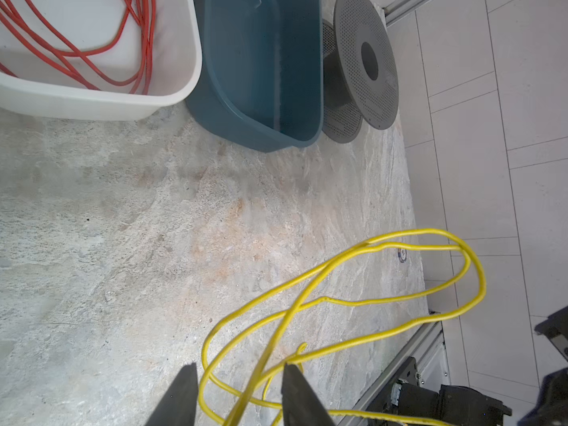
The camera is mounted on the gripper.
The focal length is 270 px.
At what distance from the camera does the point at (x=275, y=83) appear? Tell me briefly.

It's 37.4 centimeters away.

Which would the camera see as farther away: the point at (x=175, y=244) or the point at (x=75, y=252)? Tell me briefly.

The point at (x=175, y=244) is more distant.

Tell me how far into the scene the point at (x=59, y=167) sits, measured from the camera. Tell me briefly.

Approximately 17.9 centimeters.

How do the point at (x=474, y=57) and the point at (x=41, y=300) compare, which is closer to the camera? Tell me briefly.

The nearer one is the point at (x=41, y=300).

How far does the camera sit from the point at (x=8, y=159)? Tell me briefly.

About 15.8 centimeters from the camera.

